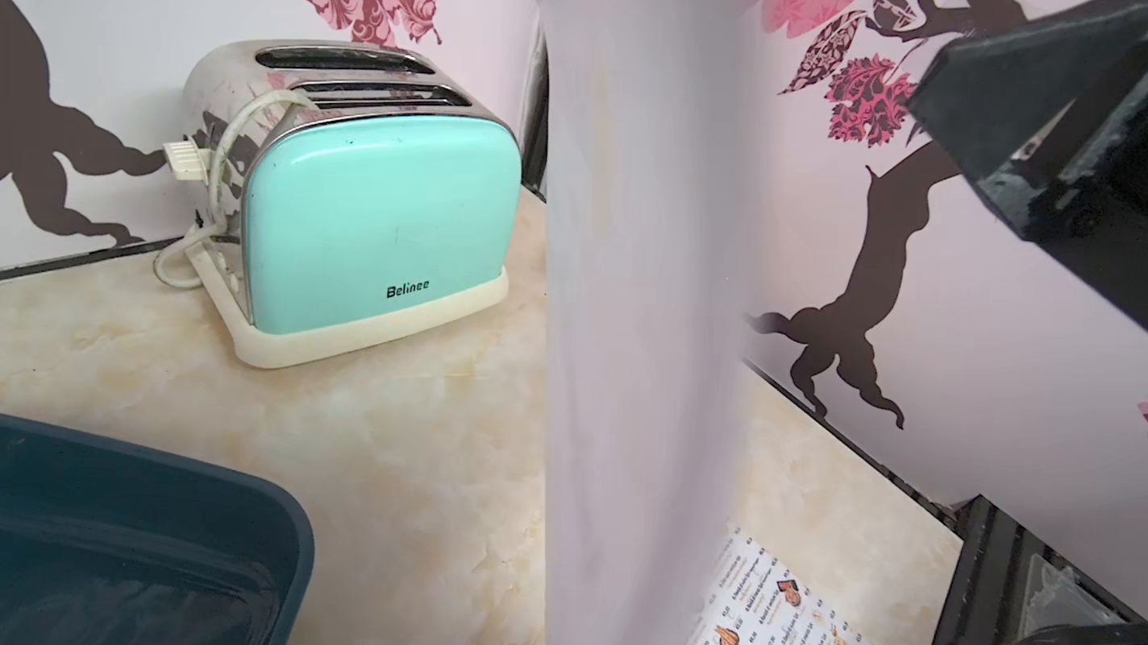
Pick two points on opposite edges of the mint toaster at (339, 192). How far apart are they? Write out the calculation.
Actual size ≈ 25.5 cm
Endpoints: (324, 356), (354, 44)
Apparent size = sqrt((354 - 324)^2 + (356 - 44)^2) = 313 px
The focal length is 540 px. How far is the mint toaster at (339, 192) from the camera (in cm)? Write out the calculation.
Depth = focal length * actual size / apparent size = 540 * 25.5 / 313 = 44.0 cm
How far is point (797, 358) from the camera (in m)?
0.701
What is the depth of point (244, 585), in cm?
33.2
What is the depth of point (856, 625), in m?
0.449
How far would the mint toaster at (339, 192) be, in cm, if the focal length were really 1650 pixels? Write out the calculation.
Depth = focal length * actual size / apparent size = 1650 * 25.5 / 313 = 134.4 cm
